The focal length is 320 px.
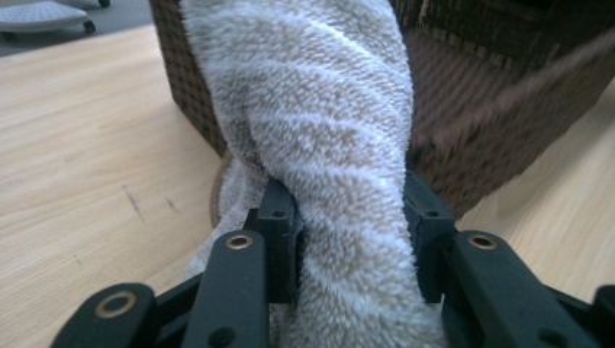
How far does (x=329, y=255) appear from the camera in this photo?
7.7 centimetres

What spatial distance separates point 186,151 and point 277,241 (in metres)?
0.216

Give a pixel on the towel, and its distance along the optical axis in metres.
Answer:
(327, 137), 0.083 metres

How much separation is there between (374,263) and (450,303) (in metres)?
0.020

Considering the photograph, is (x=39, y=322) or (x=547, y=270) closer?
(x=39, y=322)

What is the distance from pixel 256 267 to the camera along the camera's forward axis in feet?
0.208

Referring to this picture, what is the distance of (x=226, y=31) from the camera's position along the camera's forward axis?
0.092m

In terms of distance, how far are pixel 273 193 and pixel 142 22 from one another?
2.050 m

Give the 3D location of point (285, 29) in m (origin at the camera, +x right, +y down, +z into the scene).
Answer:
(-0.007, -0.041, 0.089)

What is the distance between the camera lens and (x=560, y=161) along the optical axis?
0.294 meters

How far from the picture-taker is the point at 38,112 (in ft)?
0.936

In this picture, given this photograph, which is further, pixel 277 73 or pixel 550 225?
pixel 550 225

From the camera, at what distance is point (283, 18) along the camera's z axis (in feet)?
0.292

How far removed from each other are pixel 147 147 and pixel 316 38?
0.226 meters

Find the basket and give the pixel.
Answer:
(508, 109)

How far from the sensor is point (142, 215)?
8.63 inches

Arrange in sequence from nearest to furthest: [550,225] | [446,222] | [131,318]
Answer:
[131,318]
[446,222]
[550,225]

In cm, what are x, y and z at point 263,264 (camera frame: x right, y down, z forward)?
(-0.9, 1.9, 6.5)

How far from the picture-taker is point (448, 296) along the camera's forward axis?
0.073 m
